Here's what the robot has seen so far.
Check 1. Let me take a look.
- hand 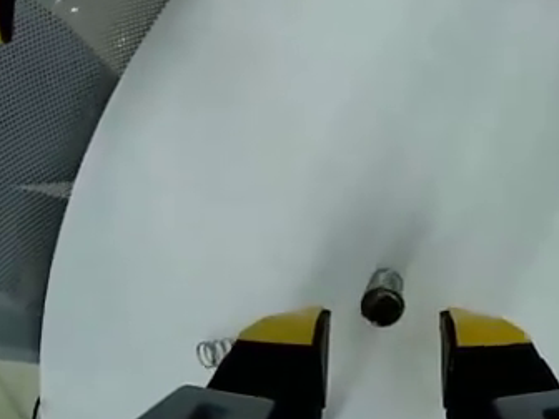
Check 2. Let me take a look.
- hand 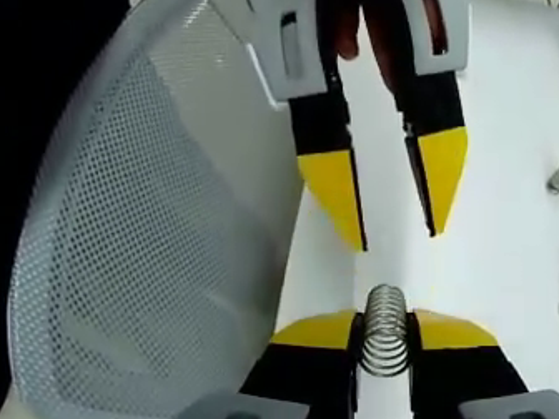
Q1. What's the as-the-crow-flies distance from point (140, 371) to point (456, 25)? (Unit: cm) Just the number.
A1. 23.6

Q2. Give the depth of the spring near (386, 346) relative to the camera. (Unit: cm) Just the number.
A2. 10.9

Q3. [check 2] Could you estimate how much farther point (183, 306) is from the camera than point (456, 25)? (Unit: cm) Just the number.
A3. 13.2

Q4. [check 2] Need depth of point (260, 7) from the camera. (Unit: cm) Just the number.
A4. 11.8

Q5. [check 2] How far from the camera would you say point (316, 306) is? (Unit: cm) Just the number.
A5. 25.8

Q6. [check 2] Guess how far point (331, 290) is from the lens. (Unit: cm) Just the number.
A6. 26.1

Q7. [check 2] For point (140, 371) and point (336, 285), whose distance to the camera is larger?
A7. point (336, 285)

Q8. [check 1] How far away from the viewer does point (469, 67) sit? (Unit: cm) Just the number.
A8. 16.0

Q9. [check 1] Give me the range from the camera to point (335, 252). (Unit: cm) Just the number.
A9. 17.6

